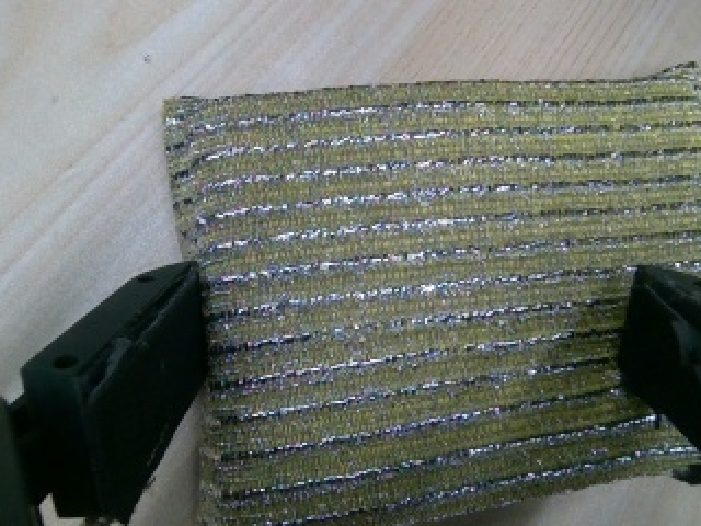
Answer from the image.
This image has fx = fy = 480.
Question: What's the range from the camera to point (x=47, y=196), in inches?
Answer: About 4.1 inches from the camera.

Question: How far does point (x=614, y=77) lie from the point of view of this shot, in inches?
Answer: About 4.8 inches from the camera.

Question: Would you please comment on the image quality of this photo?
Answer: The photo is a little soft and grainy, but the main details are still easy to see.

Question: how far point (x=347, y=121) from the light wooden table at (x=38, y=132)
(in inches)
Answer: It's about 2.7 inches.

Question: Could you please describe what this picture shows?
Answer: A yellowish-green fabric pad with shiny silvery stripes lies on a light wooden surface, with a black gripper finger on either side of it.

Question: camera to the light wooden table at (x=38, y=132) distance pls
(in inches)
Answer: Close to 4.2 inches.

